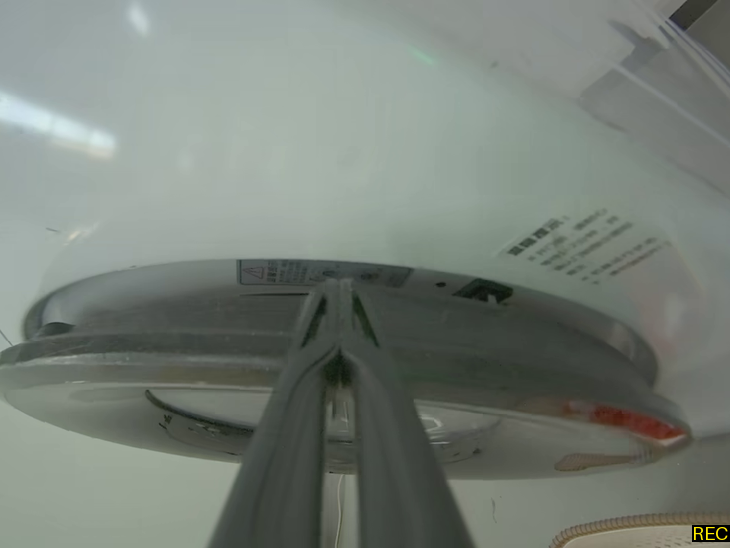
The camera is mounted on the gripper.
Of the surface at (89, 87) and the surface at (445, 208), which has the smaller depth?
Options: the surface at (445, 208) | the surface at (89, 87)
the surface at (89, 87)
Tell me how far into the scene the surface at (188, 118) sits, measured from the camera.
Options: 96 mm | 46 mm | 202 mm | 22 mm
96 mm
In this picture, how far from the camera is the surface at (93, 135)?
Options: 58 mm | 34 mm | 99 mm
99 mm
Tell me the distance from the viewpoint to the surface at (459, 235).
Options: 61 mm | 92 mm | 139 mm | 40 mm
139 mm
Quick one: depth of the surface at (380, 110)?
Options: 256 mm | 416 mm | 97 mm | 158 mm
97 mm
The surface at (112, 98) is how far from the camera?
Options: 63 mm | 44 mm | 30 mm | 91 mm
91 mm
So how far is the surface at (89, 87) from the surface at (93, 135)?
16 mm
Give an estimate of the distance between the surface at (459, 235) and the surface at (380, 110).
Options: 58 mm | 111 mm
58 mm
